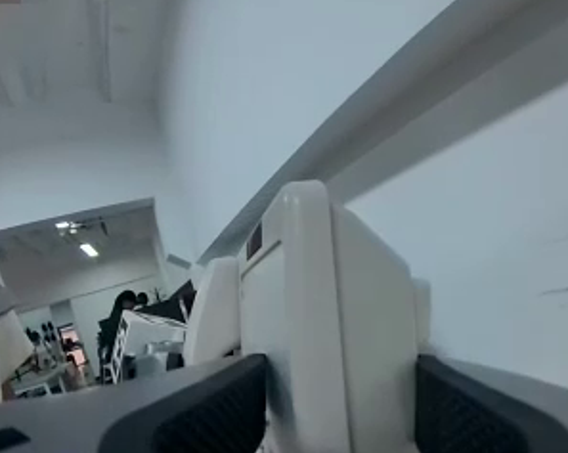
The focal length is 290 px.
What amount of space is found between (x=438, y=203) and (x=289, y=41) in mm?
577

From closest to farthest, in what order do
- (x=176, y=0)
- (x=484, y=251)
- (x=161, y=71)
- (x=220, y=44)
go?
(x=484, y=251)
(x=220, y=44)
(x=176, y=0)
(x=161, y=71)

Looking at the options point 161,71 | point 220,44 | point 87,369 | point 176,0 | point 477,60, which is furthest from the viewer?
point 87,369

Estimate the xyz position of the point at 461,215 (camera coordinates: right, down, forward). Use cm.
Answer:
(38.7, -2.4, 55.4)

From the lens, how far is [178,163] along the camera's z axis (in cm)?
237.3

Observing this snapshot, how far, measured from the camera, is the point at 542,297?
0.420 m

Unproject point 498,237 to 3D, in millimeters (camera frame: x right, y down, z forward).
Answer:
(433, 26, 487)

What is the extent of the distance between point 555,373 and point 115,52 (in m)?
3.164

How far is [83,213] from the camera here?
97.19 inches

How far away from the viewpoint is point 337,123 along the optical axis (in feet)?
2.187

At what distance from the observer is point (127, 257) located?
6.118 metres

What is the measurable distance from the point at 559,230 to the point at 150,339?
0.636m

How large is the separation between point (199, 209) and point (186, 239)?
807 mm

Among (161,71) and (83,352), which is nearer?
(161,71)

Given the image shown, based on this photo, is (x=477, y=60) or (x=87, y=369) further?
(x=87, y=369)

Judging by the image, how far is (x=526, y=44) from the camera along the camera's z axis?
0.343 metres

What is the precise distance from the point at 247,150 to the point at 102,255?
6.317 m

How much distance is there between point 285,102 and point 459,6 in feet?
1.731

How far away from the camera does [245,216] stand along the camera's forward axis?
1.419 meters

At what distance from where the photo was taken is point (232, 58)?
1054 millimetres

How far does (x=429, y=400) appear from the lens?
0.241 ft

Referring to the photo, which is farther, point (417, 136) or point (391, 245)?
point (391, 245)

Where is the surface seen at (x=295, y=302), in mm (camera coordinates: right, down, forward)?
(3, 22, 81)
